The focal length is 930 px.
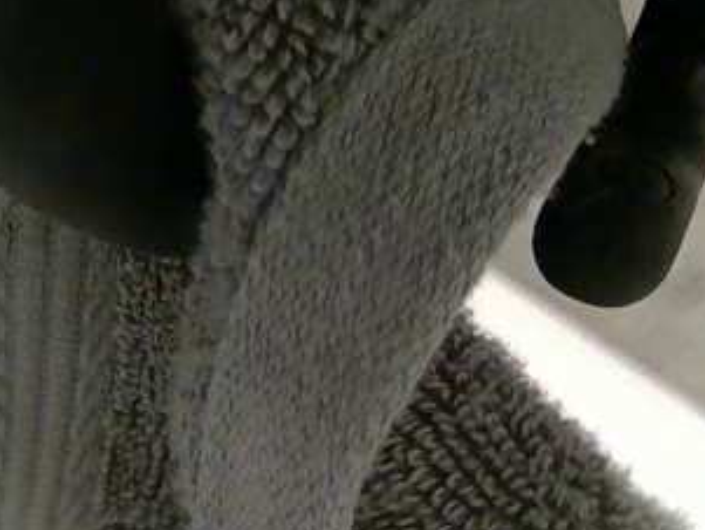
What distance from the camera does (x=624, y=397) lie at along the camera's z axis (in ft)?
2.021

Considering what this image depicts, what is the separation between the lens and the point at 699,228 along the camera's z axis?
0.641 metres

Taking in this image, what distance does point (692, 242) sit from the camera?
645mm

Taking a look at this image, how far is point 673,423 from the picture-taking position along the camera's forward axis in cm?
61.2
